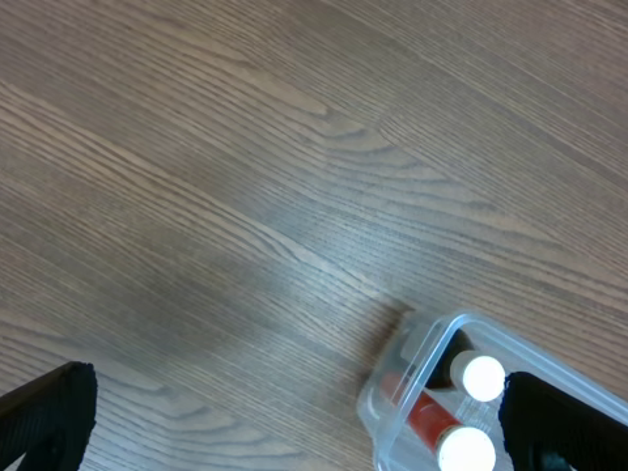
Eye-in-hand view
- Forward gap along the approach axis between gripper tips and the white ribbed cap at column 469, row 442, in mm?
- I'd say 100 mm.
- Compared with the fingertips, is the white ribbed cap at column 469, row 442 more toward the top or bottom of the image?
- The white ribbed cap at column 469, row 442 is closer to the bottom edge than the fingertips.
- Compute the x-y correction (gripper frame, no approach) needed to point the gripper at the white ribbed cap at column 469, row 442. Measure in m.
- It's 0.102 m to the right and 0.147 m down.
